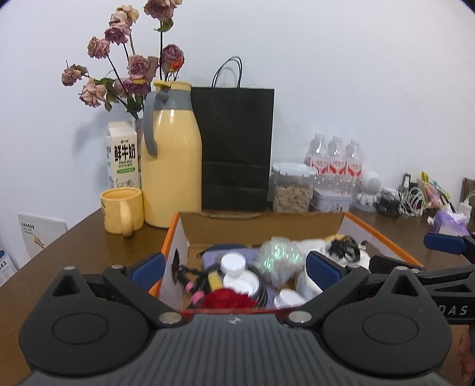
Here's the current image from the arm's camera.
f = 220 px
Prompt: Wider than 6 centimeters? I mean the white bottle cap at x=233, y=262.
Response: No

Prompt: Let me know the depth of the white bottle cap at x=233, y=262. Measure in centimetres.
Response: 25.2

